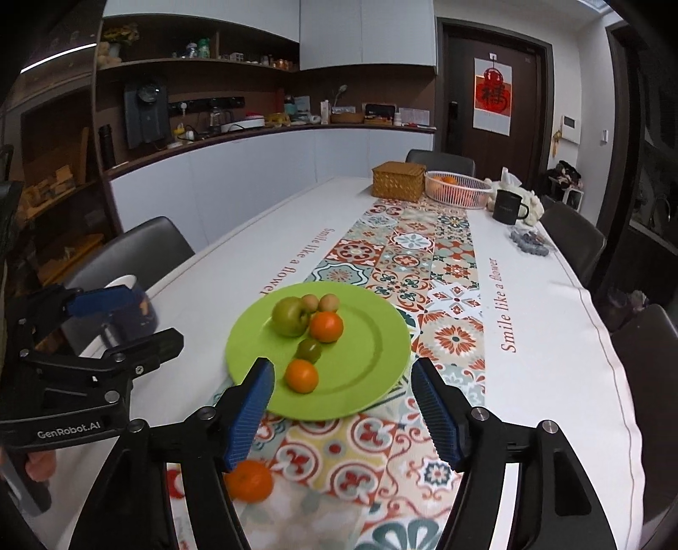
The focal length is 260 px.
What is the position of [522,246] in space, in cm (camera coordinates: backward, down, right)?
(-53.9, -11.4, 45.1)

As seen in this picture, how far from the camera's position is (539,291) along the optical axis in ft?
1.33

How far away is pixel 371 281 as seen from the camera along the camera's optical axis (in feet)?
1.42

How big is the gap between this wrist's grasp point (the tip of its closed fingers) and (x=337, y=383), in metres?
0.15

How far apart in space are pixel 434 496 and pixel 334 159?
2.06m

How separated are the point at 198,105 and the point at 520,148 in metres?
2.44

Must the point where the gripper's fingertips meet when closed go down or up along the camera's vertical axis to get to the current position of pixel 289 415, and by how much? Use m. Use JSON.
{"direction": "down", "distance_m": 0.079}

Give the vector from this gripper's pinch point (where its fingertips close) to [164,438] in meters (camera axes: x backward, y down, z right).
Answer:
(0.067, 0.013, -0.061)

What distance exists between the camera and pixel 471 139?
1.74 m

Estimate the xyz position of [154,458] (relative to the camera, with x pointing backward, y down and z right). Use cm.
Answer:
(-5.6, 5.6, -6.3)

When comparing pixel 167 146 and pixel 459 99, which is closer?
pixel 167 146

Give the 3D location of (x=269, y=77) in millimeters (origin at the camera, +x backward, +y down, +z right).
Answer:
(-1565, -1785, -614)

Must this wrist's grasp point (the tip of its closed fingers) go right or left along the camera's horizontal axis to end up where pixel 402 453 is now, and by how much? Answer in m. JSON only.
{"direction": "right", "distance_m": 0.055}

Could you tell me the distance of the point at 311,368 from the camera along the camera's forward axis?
255 mm

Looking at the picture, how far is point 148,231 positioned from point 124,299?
0.43m

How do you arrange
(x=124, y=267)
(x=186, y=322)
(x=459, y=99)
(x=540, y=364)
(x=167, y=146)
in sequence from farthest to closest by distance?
(x=459, y=99) → (x=167, y=146) → (x=124, y=267) → (x=186, y=322) → (x=540, y=364)

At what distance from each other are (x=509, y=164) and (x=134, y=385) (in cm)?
256.6

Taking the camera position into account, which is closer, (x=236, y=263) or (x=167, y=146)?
(x=236, y=263)

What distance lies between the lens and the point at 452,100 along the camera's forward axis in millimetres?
1603

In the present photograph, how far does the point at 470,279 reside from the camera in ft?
1.43

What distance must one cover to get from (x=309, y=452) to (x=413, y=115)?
7.108ft

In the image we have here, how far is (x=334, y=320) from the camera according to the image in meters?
0.30

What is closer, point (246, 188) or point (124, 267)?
point (124, 267)

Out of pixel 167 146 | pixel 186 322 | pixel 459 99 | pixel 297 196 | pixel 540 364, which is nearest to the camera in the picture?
pixel 540 364

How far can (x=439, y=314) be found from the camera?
1.188ft

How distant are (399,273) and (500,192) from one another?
20.73 inches

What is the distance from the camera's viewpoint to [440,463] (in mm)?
193
